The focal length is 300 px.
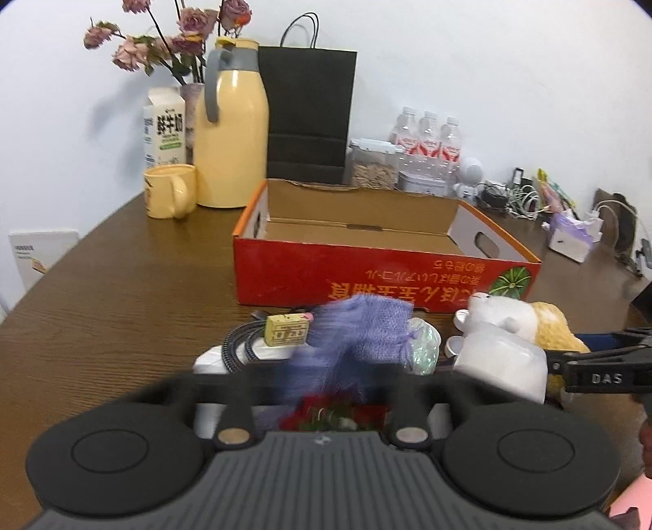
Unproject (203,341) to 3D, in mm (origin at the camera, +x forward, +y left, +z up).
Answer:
(238, 101, -58)

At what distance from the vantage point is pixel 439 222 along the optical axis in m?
0.489

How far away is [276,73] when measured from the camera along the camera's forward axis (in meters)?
0.531

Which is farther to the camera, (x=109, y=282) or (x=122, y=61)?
(x=122, y=61)

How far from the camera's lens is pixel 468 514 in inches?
1.37

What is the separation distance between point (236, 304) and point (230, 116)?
0.329m

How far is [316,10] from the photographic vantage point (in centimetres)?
53.2

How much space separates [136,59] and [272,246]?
49.5 cm

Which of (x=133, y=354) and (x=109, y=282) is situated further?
(x=109, y=282)

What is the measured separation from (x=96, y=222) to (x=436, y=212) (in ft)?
3.016

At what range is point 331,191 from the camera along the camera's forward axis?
45.4cm

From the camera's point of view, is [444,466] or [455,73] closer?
[444,466]

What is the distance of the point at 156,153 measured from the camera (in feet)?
1.651

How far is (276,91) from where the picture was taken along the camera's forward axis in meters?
0.550

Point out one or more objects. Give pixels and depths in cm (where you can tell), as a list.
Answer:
- small yellow block (285, 331): 21.8 cm
- purple knit cloth (359, 330)

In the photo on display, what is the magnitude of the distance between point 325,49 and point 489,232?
0.478 meters

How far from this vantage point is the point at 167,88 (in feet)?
1.577

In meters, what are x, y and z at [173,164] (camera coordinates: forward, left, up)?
(0.492, 0.279, 0.200)
